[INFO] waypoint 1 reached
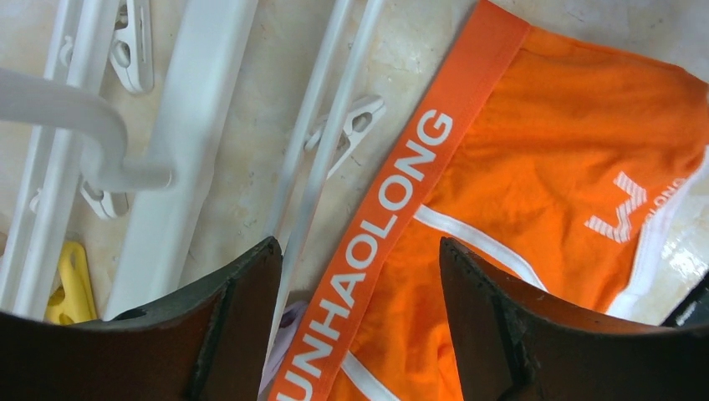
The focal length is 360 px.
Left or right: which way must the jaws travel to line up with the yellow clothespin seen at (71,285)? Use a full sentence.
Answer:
The lateral correction needed for the yellow clothespin seen at (71,285) is to the left.
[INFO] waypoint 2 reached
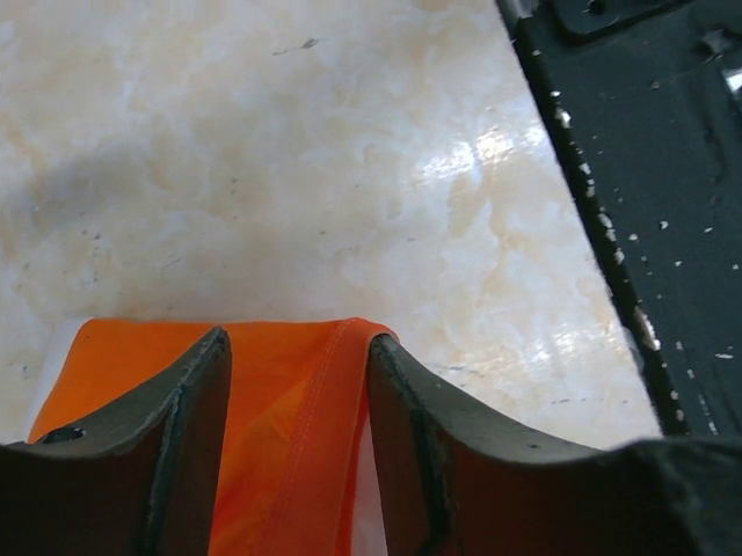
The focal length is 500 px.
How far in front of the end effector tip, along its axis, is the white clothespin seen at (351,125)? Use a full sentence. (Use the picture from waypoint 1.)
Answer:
The axial distance from the jaws to the white clothespin seen at (351,125) is 0.078 m.
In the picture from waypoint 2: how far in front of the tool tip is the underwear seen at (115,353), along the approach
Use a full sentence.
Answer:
Only counting the approach direction, the underwear seen at (115,353) is forward of the fingertip plane by 0.033 m.
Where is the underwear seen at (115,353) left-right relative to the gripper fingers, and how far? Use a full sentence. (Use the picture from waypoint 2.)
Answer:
The lateral move that lines the hand up with the underwear seen at (115,353) is 0.079 m left.
